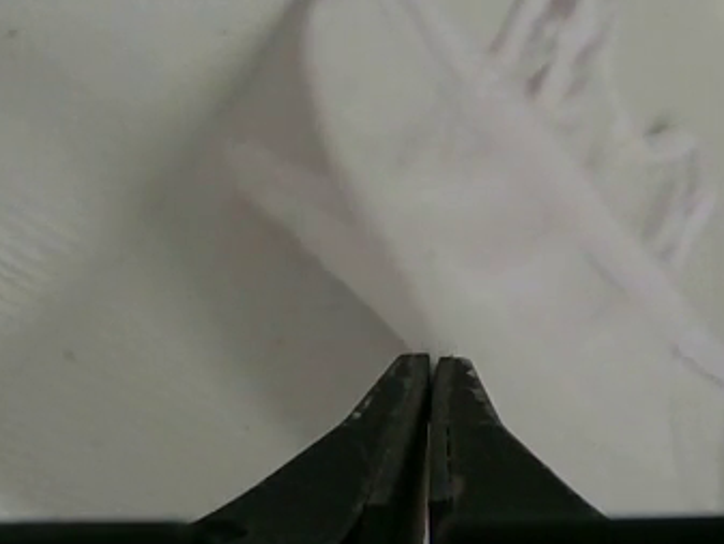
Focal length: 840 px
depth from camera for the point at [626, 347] 41.7 cm
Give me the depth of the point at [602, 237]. 41.2 cm
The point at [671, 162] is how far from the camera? 46.8 cm
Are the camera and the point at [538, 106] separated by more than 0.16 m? yes
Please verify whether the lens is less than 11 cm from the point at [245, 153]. no
